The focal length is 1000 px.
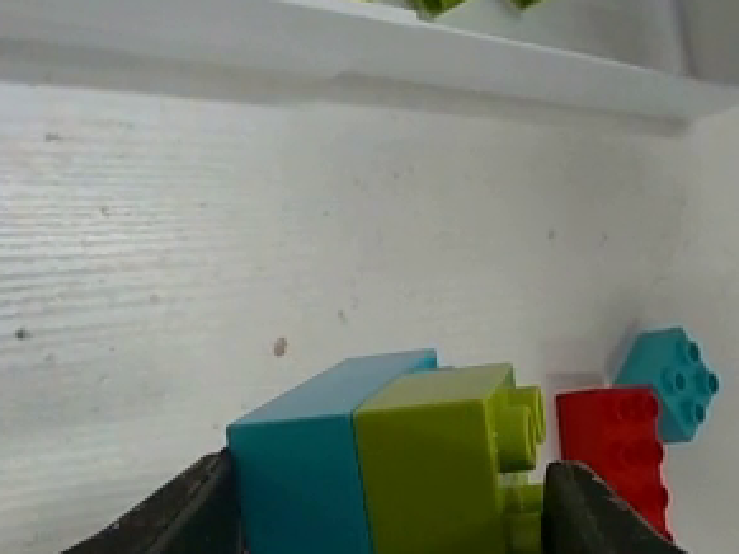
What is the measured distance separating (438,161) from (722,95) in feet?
0.481

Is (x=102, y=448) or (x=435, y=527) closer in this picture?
(x=435, y=527)

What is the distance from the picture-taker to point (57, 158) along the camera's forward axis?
0.809 feet

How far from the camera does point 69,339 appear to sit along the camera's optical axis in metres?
0.238

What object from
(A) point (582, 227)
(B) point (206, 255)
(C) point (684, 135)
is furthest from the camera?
(C) point (684, 135)

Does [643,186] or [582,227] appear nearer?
[582,227]

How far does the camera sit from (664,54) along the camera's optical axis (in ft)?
1.412

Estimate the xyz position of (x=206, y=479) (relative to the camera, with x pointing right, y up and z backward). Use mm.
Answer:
(-21, -27, -130)

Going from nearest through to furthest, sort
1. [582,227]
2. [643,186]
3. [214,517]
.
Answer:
[214,517] < [582,227] < [643,186]

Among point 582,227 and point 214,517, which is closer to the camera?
point 214,517

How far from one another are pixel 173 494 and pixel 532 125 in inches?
10.52

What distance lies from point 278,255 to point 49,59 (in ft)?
0.248

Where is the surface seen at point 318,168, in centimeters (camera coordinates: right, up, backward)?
(-1.4, 3.1, -29.7)

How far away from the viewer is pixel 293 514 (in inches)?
5.52

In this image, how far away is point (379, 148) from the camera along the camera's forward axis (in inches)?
12.38

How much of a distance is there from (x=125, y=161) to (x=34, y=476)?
81mm

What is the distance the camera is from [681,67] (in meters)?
0.438

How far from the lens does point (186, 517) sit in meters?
0.115

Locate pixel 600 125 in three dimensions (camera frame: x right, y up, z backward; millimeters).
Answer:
(91, 59, -393)

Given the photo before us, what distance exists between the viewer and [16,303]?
0.233m

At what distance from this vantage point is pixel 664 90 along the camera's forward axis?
0.381 meters

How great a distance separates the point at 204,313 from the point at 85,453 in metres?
0.048
